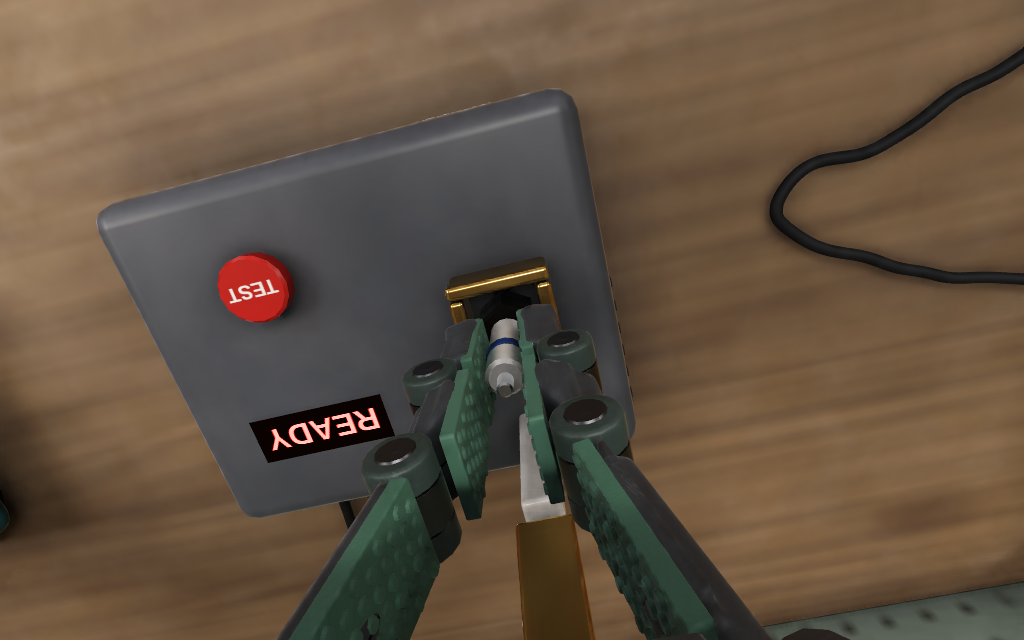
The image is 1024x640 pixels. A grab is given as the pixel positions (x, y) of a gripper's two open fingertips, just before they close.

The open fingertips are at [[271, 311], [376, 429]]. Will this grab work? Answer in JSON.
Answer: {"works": false, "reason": "finger_hits_object"}

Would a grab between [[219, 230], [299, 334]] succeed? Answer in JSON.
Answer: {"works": true}

